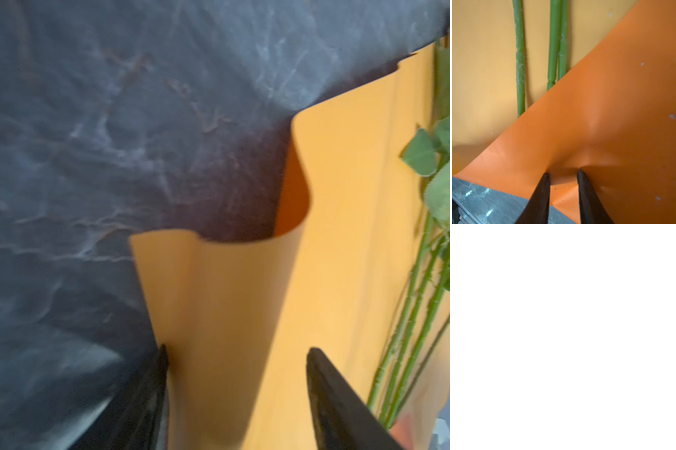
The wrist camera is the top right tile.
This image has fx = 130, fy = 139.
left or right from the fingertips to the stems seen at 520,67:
left
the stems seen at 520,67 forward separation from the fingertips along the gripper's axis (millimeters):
30
